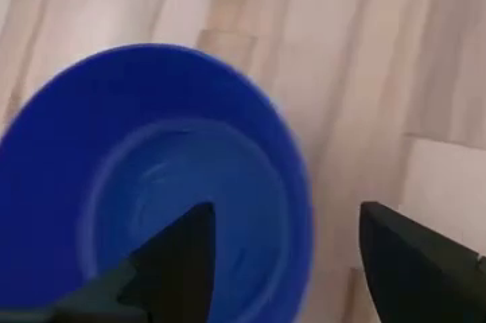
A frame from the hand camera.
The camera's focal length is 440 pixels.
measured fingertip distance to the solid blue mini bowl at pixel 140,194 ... 9 cm
